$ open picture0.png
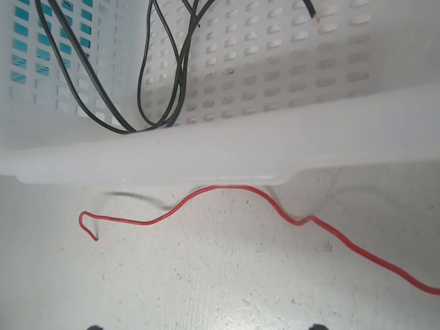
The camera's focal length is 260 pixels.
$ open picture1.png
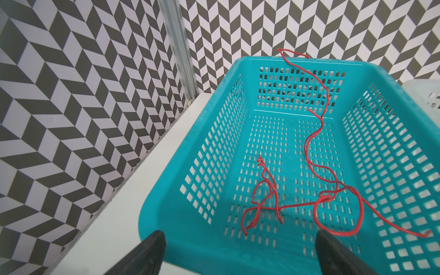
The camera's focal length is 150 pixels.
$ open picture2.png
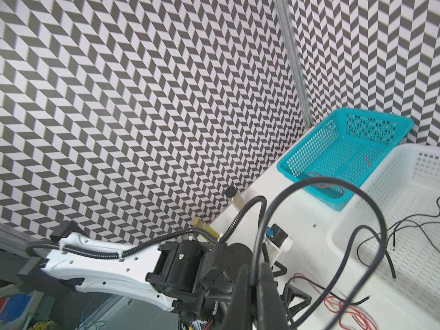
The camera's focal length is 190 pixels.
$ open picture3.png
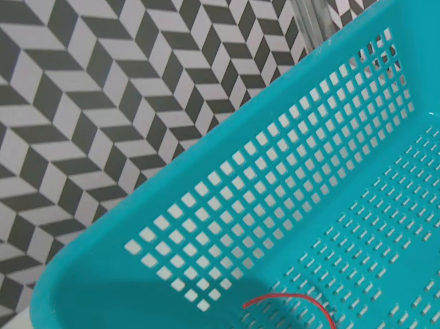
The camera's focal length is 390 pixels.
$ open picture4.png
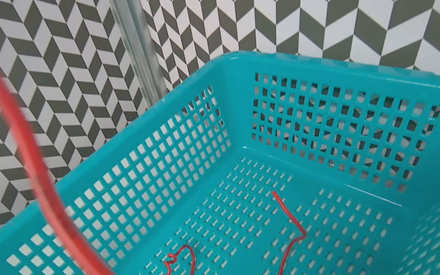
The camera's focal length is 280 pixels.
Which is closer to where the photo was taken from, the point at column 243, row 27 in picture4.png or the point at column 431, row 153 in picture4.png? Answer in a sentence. The point at column 431, row 153 in picture4.png is the nearer one.
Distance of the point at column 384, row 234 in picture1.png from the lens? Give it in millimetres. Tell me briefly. Estimated at 193 mm.
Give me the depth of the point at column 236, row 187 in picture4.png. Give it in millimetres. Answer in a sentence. It's roughly 367 mm from the lens.
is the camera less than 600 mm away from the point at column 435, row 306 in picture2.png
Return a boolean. True
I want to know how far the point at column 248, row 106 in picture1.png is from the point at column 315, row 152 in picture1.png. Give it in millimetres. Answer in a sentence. My estimate is 179 mm.
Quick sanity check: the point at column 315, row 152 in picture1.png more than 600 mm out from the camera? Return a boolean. False
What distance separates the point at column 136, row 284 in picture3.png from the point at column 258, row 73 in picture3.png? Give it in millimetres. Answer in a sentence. It comes to 322 mm.
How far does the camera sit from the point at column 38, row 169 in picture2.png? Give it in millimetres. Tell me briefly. Looks like 538 mm.
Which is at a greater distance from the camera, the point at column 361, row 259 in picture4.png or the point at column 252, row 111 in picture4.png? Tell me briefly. Looks like the point at column 252, row 111 in picture4.png.
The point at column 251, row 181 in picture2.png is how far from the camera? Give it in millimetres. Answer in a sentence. It's 846 mm away.
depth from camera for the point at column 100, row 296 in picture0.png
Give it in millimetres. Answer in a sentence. It's roughly 248 mm from the lens.
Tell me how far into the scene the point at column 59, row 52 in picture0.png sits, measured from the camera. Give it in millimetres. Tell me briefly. 203 mm.
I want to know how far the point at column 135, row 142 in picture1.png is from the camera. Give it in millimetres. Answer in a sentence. The camera is 371 mm from the point at column 135, row 142 in picture1.png.
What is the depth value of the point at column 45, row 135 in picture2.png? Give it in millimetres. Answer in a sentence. I'd estimate 520 mm.
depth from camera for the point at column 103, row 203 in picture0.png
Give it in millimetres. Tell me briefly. 264 mm.
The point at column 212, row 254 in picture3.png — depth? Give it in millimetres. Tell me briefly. Close to 339 mm.
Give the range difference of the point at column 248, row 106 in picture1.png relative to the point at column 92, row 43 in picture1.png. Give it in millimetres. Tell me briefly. Just about 124 mm.
